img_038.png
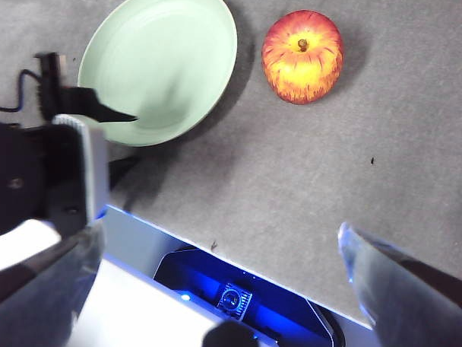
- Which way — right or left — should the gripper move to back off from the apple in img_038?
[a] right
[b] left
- b
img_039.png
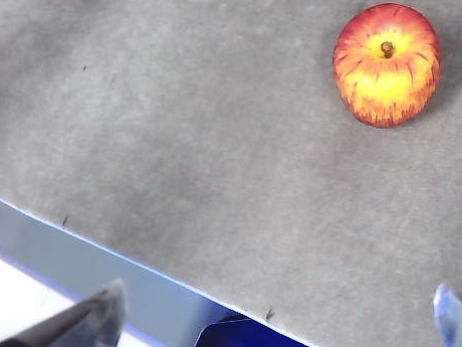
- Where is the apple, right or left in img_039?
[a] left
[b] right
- b
